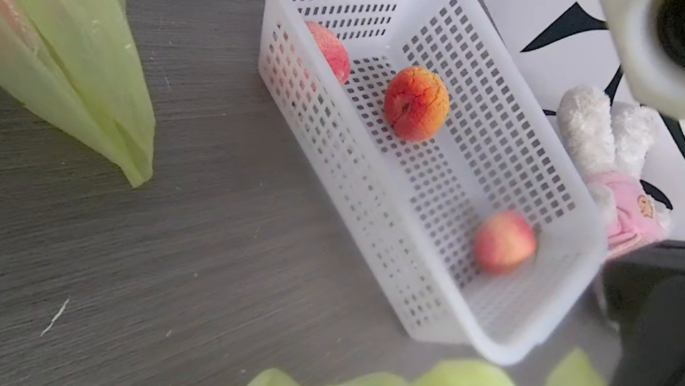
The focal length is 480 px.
Prompt: how wide would u say the peach @ (415, 97) is
(in millimeters)
Response: 65 mm.

Prompt: The peach @ (415, 97) — depth? (in millimeters)
Response: 474 mm.

